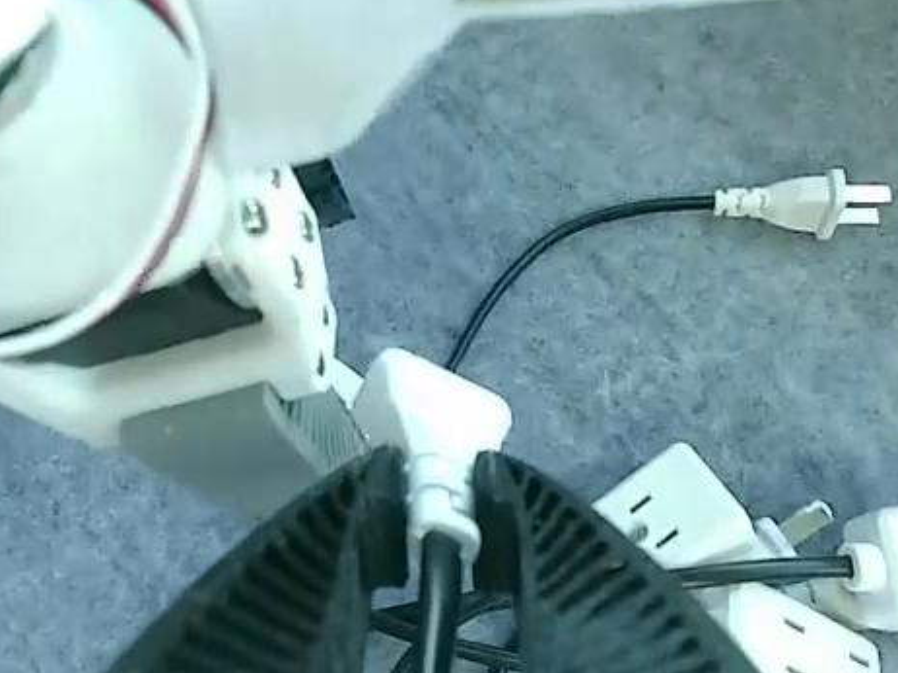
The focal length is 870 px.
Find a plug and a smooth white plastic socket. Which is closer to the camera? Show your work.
Plug: at (805, 203), depth ≈ 28.3 cm
Smooth white plastic socket: at (416, 407), depth ≈ 12.9 cm
Depths: 12.9 < 28.3
Closer: smooth white plastic socket
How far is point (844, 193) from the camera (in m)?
0.279
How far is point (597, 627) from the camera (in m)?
0.091
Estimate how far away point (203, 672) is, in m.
0.082
